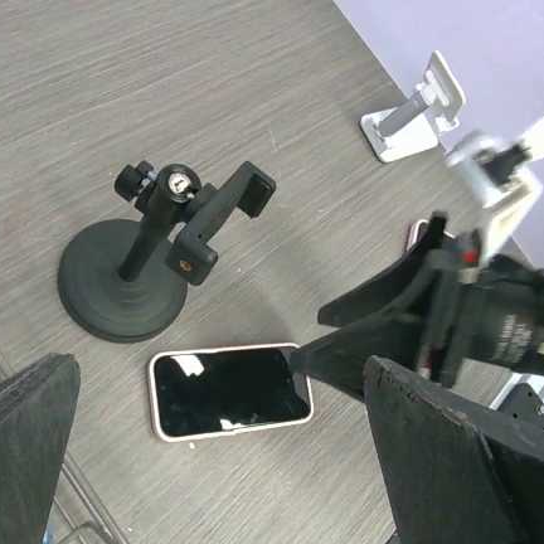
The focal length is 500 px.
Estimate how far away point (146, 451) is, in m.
0.40
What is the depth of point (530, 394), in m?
0.57
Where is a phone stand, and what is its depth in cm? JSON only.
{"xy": [122, 277], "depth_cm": 41.4}
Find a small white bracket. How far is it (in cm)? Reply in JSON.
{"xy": [399, 132], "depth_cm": 60.7}
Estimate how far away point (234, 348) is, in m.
0.45
